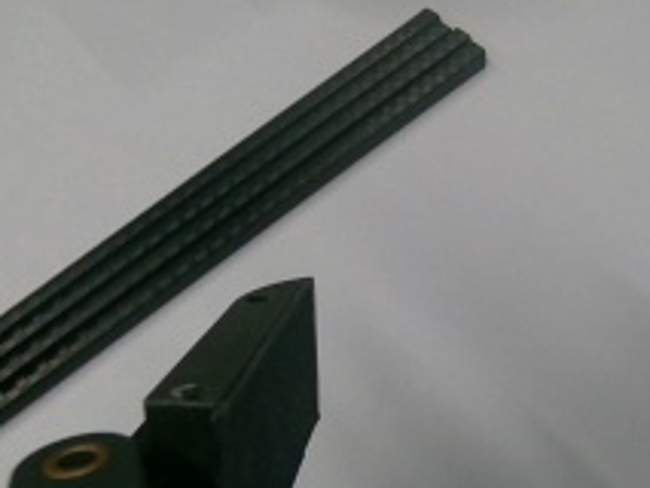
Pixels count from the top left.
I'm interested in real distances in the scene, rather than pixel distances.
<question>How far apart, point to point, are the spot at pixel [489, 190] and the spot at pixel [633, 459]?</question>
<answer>7.2 centimeters</answer>
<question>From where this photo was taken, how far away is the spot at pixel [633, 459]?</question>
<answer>12.0 centimeters</answer>
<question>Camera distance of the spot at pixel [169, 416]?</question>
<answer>6.9 centimeters</answer>
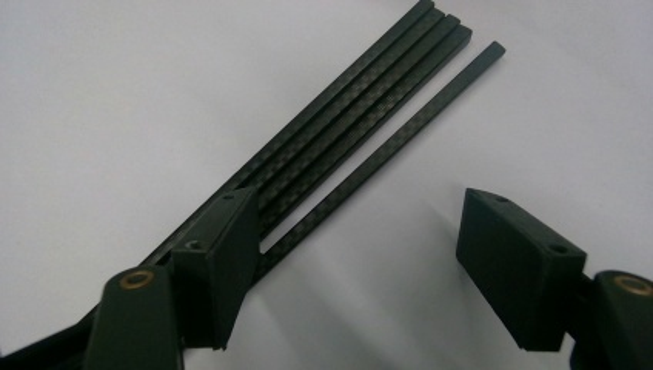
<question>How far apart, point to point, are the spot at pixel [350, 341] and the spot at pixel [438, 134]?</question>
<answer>7.6 centimeters</answer>
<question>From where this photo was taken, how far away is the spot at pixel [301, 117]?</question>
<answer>12.0 centimeters</answer>
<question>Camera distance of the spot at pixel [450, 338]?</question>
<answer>10.0 centimeters</answer>
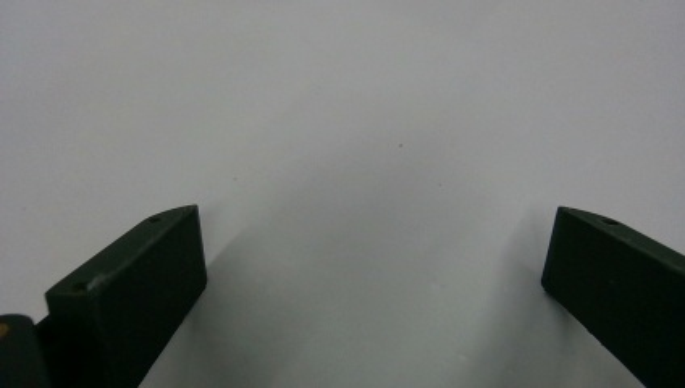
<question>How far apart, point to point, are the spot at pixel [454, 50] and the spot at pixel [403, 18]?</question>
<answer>2.7 centimeters</answer>
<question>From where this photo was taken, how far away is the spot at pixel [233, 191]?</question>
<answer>11.1 centimeters</answer>
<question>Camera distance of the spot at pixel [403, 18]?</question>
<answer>14.6 centimeters</answer>
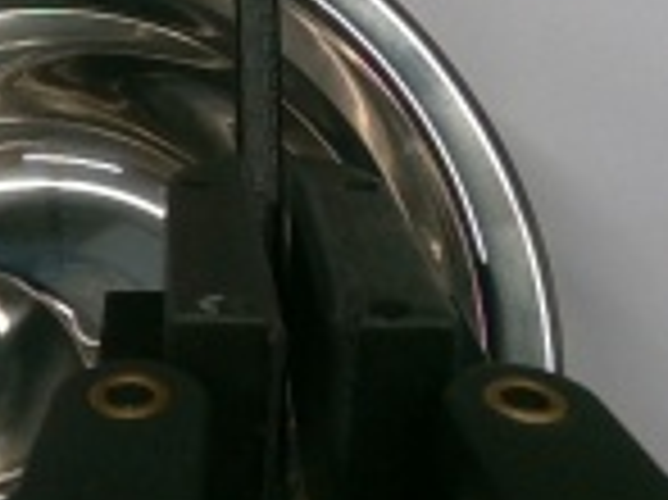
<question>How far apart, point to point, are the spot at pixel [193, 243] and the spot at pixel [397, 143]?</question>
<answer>4.9 centimeters</answer>
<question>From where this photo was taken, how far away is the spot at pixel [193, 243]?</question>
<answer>8.6 centimeters</answer>
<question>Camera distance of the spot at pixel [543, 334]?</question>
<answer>11.8 centimeters</answer>
